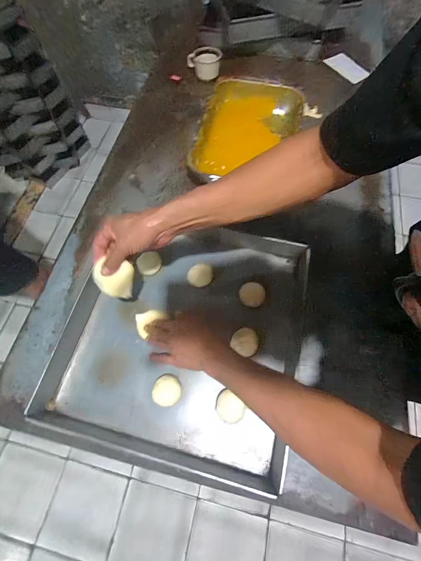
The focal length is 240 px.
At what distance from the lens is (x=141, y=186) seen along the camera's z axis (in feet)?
2.177

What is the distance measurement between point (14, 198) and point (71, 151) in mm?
485

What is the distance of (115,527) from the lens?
94.8cm

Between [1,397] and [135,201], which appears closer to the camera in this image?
[1,397]

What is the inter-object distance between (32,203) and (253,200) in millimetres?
1808

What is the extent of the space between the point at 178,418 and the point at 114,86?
2210 millimetres

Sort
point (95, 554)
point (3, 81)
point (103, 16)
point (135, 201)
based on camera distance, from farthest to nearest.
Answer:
point (103, 16) → point (3, 81) → point (95, 554) → point (135, 201)

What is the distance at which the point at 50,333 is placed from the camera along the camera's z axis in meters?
0.515

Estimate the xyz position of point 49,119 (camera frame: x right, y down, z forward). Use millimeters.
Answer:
(-949, -951, 1413)

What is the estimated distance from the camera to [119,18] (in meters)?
1.311

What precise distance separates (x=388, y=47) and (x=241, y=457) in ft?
5.314

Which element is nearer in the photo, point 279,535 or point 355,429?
point 355,429

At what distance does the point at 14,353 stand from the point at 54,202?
1.363 meters

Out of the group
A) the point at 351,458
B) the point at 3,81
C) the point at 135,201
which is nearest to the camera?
the point at 351,458

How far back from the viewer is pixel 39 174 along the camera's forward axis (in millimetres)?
1617

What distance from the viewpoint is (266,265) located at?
58.3cm

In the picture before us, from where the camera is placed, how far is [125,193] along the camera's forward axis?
0.651m

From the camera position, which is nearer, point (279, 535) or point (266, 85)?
point (266, 85)

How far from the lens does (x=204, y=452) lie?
1.443 ft

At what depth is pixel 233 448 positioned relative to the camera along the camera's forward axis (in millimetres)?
451

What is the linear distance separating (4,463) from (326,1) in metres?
2.044

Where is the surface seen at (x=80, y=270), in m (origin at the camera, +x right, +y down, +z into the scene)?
(-0.313, -0.023, 0.576)

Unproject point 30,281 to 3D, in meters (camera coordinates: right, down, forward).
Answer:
(-1.009, 0.004, 1.342)
